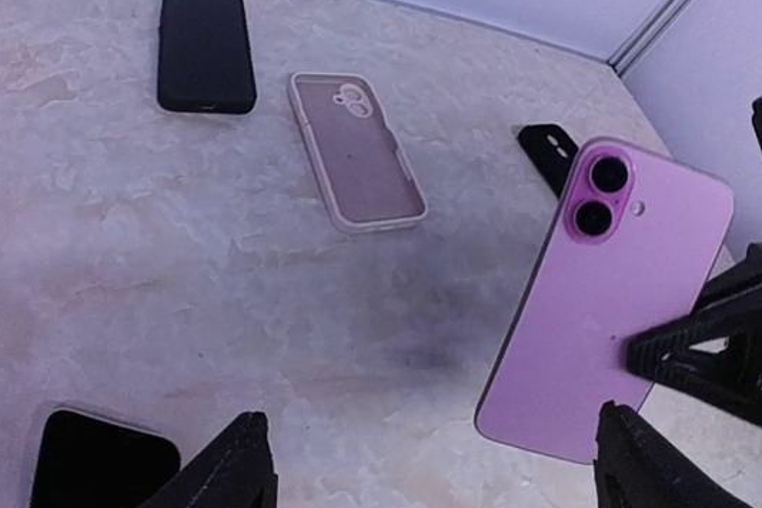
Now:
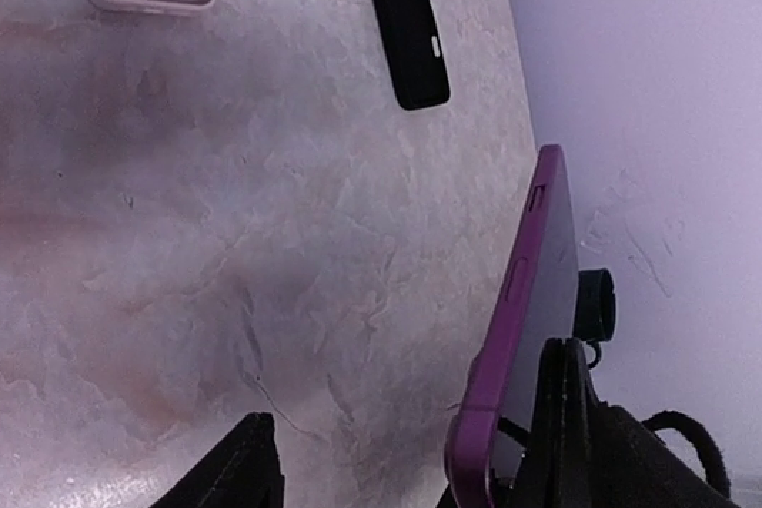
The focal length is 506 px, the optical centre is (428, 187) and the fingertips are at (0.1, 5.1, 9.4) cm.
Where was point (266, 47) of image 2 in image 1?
[475, 234]
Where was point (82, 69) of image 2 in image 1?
[348, 276]
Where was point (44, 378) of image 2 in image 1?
[359, 490]
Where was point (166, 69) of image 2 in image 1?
[408, 266]
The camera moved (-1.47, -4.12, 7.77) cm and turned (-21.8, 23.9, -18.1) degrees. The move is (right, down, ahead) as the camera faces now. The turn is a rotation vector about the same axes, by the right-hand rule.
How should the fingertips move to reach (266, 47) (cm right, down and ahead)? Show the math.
Same point in image 1: (475, 234)
Lens distortion: too large to triangulate
Estimated depth ≈ 28.7 cm
Right of the camera ≈ -9.8 cm
Down from the camera ≈ -8.5 cm
Offset = (right, down, depth) - fingertips = (-9.8, -8.5, 28.7) - (0.1, 5.1, 9.4) = (-9.9, -13.6, 19.3) cm
Between the fingers? no
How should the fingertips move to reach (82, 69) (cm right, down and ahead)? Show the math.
Same point in image 1: (348, 276)
Lens distortion: too large to triangulate
Estimated depth ≈ 18.6 cm
Right of the camera ≈ -15.6 cm
Down from the camera ≈ -5.3 cm
Offset = (right, down, depth) - fingertips = (-15.6, -5.3, 18.6) - (0.1, 5.1, 9.4) = (-15.7, -10.4, 9.2) cm
Between the fingers? no
